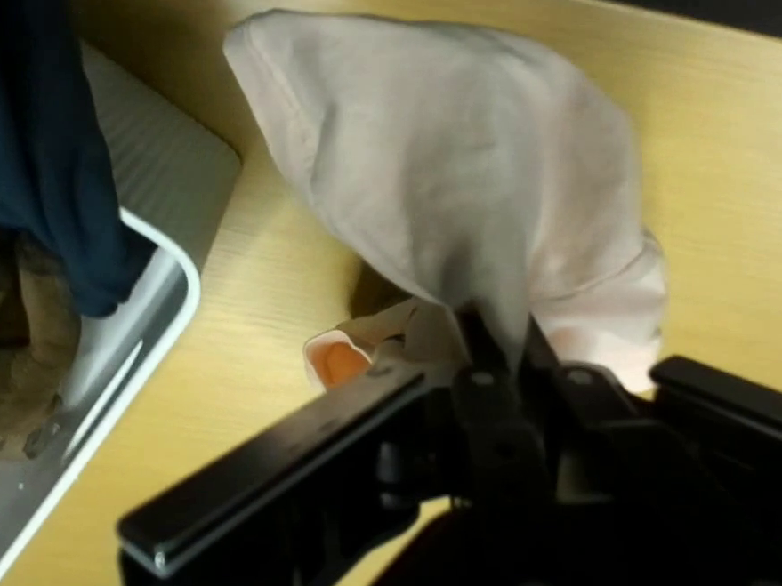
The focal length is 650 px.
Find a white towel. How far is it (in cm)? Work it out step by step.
Pixel: (451, 143)
Endpoints: (393, 281), (544, 47)
Size in pixels = sqrt((544 - 393)^2 + (281 - 47)^2) = 278 px
Actual size: about 8.1 cm
Depth = focal length * actual size / size in pixels = 650 * 8.1 / 278 = 18.9 cm
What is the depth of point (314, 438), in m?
0.10
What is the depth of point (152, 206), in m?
0.28
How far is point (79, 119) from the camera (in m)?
0.26
